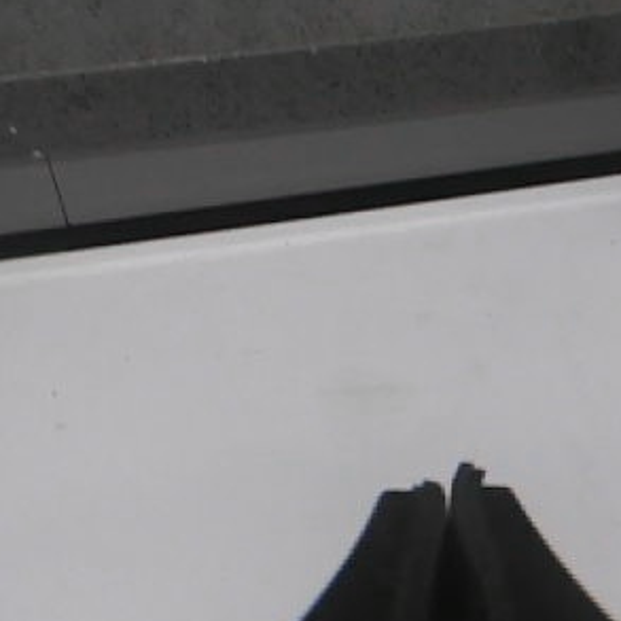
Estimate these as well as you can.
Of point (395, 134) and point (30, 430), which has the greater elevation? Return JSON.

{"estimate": "point (395, 134)"}

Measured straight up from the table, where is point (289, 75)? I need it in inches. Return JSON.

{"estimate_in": 3.3}

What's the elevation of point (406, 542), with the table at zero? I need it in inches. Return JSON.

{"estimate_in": 9.3}

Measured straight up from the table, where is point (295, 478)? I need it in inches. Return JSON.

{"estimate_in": 0.0}

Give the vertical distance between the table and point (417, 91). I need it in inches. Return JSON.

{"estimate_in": 2.6}

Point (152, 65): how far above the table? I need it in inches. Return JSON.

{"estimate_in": 3.8}

